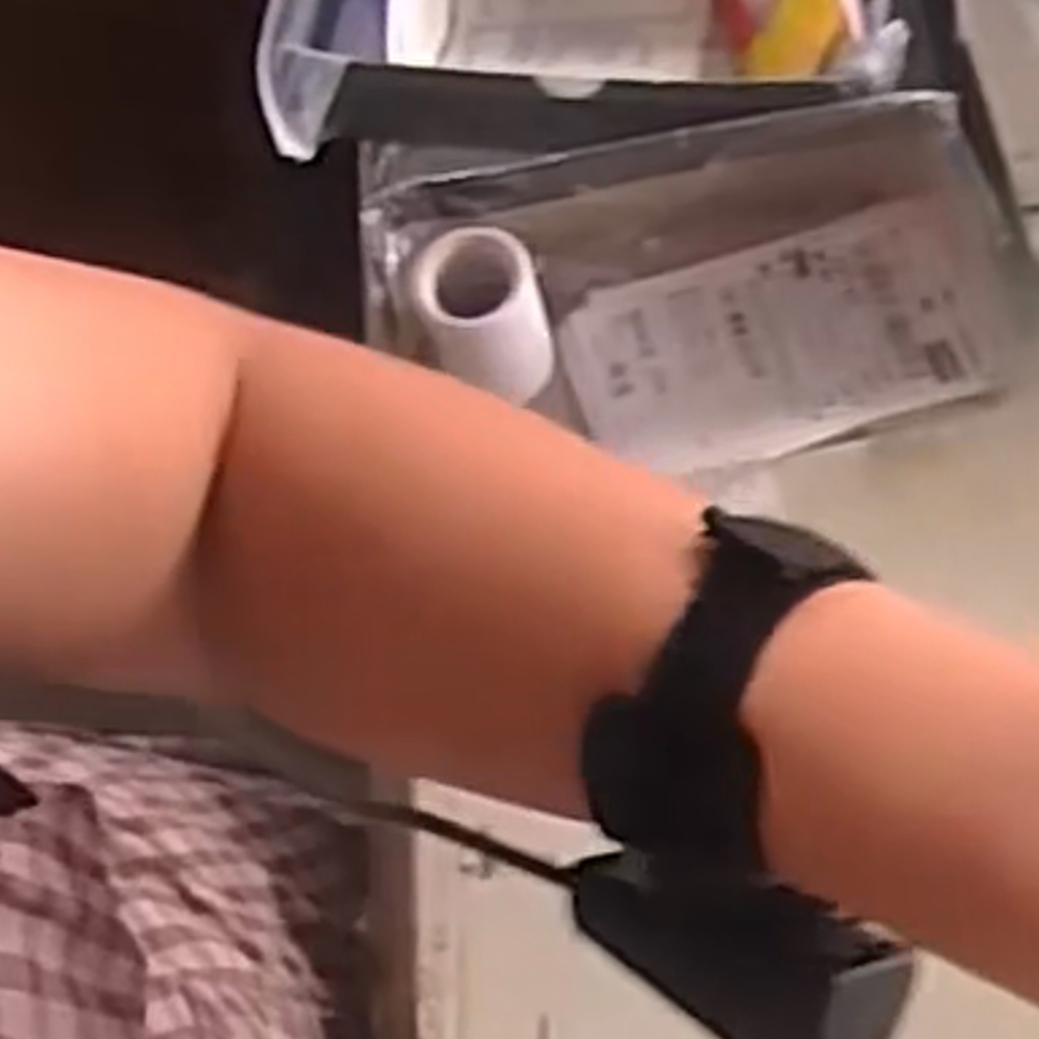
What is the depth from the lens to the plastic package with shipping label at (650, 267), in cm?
60.7
